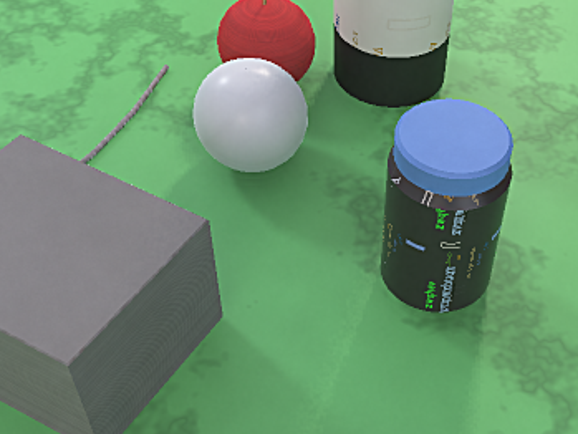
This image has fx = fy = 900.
Report the point-to-point distance between the jar seen at (444, 204) and the point at (43, 178). In millimetres, please. Use a full sentence.
Answer: A straight line from the jar seen at (444, 204) to the point at (43, 178) would be 188 mm long.
How far is the ball seen at (250, 115) from where the picture was taken? In millimetres, please. Answer in a sentence.
Answer: The distance between the camera and the ball seen at (250, 115) comes out to 510 mm.
The ball seen at (250, 115) to the point at (43, 270), how far? In millimetres, please. Use a full sentence.
Answer: The point at (43, 270) lies at a distance from the ball seen at (250, 115) of about 153 mm.
How do the point at (216, 315) and the point at (43, 270) compare, which is closer to the camera? Use a full sentence.
Answer: The nearer to the camera, of the point at (216, 315) and the point at (43, 270), is the point at (43, 270).
